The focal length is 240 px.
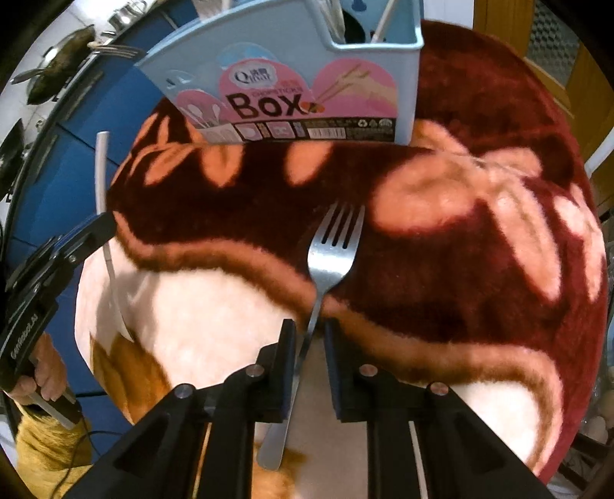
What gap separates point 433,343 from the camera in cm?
10.3

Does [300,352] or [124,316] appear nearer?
[300,352]

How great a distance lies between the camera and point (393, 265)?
118 millimetres

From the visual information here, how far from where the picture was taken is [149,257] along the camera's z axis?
17.2 centimetres

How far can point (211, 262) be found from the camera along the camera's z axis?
150 millimetres

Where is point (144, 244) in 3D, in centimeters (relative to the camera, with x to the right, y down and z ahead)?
(-15.0, -2.0, 17.8)

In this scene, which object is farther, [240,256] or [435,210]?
[240,256]

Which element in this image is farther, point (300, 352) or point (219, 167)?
point (219, 167)

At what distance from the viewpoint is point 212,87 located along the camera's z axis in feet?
0.367

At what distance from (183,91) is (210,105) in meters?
0.025

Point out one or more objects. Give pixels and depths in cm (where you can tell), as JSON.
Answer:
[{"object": "steel fork", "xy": [333, 249], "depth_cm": 12.0}, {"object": "plush blanket", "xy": [461, 249], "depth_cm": 10.9}, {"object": "blue utensil box", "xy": [291, 58]}]

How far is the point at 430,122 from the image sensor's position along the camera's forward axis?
0.148 metres

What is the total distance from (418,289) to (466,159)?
95mm

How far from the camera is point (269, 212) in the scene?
0.475 feet

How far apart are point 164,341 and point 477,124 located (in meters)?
0.304

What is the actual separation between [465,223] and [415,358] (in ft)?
0.260

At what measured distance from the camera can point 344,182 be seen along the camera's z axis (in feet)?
0.448

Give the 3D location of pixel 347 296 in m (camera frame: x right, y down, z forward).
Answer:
(0.021, 0.016, 0.120)
